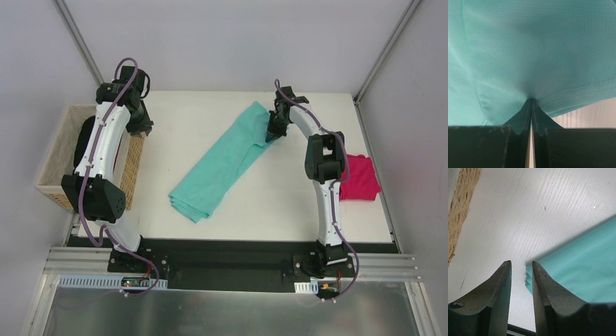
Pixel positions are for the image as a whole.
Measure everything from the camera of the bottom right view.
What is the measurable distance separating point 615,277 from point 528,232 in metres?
0.192

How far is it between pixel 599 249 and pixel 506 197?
192 mm

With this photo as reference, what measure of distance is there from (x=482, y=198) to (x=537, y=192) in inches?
3.69

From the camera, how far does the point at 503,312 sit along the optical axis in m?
0.081

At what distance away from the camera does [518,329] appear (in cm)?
48.1

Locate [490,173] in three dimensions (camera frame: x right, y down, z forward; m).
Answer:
(-0.066, -0.126, 0.324)

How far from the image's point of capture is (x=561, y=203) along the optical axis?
35.1 cm

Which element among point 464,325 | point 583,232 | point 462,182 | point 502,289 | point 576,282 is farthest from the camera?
point 576,282

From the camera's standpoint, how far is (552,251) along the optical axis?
390 mm

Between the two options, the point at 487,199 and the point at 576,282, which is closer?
the point at 487,199

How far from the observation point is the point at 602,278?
16.18 inches

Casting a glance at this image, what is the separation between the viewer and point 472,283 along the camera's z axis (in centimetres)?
41.8

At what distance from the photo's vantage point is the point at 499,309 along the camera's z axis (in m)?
0.069

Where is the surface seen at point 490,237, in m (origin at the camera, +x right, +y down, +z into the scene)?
(-0.076, -0.026, 0.374)

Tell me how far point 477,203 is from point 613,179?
228 mm

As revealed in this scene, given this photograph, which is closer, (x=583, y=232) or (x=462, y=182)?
(x=462, y=182)

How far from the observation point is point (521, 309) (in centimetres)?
45.1
